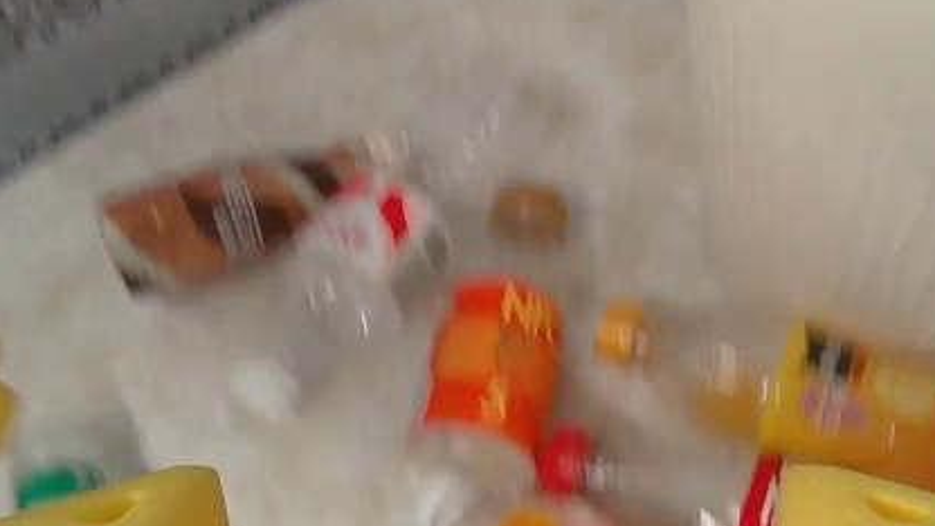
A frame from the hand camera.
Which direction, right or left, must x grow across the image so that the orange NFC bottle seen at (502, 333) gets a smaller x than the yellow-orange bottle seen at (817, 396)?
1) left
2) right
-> 2
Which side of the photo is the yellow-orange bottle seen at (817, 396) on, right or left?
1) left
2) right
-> 2
